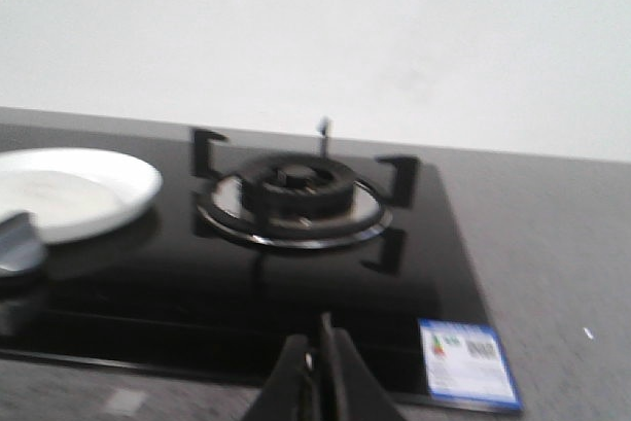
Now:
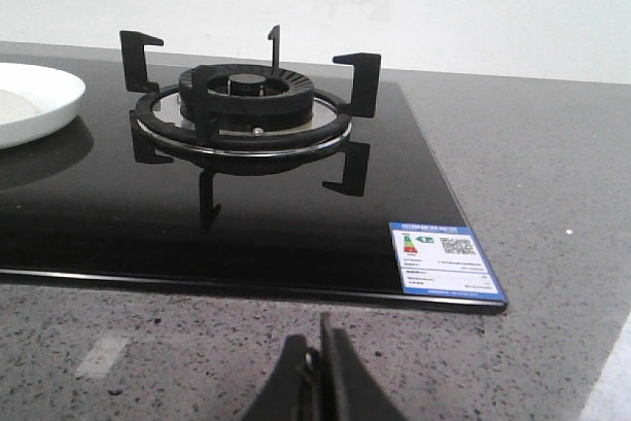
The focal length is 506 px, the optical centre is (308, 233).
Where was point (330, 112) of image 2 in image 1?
[372, 199]
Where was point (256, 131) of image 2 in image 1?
[303, 221]
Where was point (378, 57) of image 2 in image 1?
[415, 159]
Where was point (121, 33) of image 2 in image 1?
[193, 132]
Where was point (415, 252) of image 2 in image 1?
[442, 354]
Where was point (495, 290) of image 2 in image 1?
[513, 399]
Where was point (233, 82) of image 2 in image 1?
[285, 175]
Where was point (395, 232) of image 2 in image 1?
[425, 331]
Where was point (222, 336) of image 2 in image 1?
out of view
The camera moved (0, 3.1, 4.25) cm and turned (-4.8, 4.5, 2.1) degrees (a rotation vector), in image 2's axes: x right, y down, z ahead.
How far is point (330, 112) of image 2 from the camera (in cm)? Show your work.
Match in image 1: (372, 199)
Lens distortion: small
Corrected for the turn = (372, 199) rotated by (4.8, -4.5, -2.1) degrees = (330, 155)
Parallax in y = 155 - 112 = 43 px
Pixels from centre = 155 - 233 = -78 px
Depth = (focal length * move down - pixels from centre * move ahead) / parallax = (506 * 3.1 - (-78) * 4.25) / 43 = (1568.6 - (-331.5)) / 43 = 1900.1 / 43 = 44.2 cm
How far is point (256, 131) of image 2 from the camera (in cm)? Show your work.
Match in image 1: (303, 221)
Lens distortion: small
Corrected for the turn = (303, 221) rotated by (4.8, -4.5, -2.1) degrees = (262, 179)
Parallax in y = 179 - 131 = 48 px
Pixels from centre = 179 - 233 = -54 px
Depth = (focal length * move down - pixels from centre * move ahead) / parallax = (506 * 3.1 - (-54) * 4.25) / 48 = (1568.6 - (-229.5)) / 48 = 1798.1 / 48 = 37.5 cm
